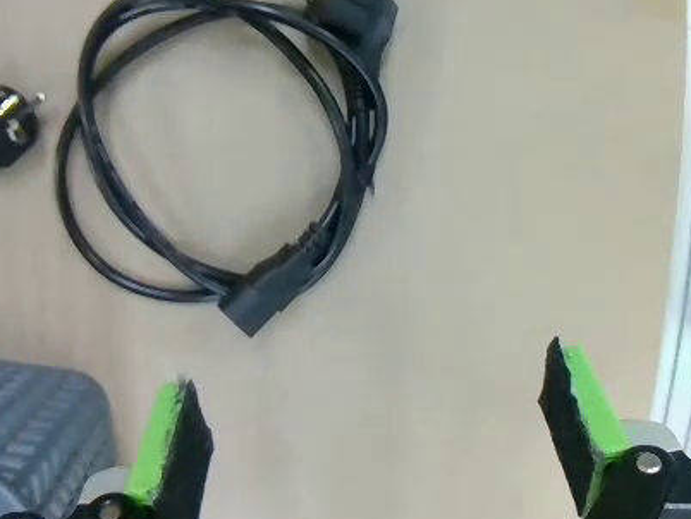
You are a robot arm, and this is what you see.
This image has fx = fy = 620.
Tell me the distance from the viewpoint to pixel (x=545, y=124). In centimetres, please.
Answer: 29.8
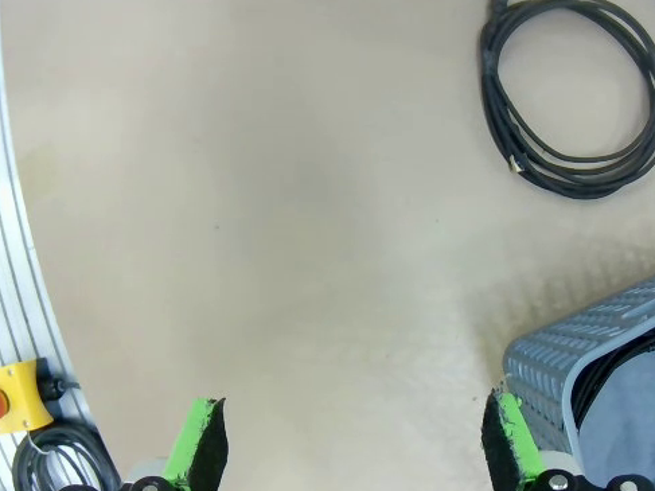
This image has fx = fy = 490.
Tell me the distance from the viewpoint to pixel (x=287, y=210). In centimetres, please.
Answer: 33.7
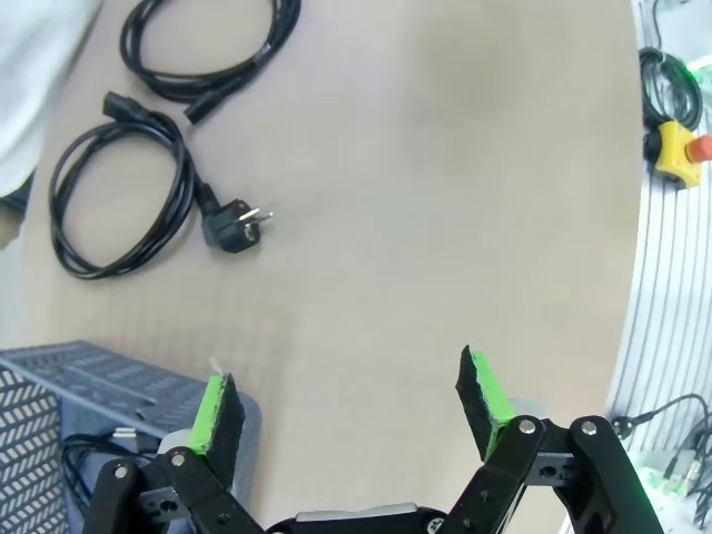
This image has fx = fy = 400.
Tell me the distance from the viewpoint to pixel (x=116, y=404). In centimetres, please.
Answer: 20.1
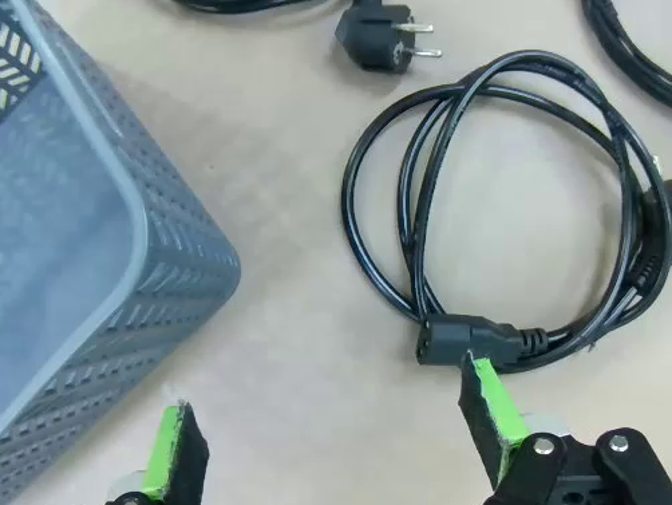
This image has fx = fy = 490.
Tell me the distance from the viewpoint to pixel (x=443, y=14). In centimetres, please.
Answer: 25.1
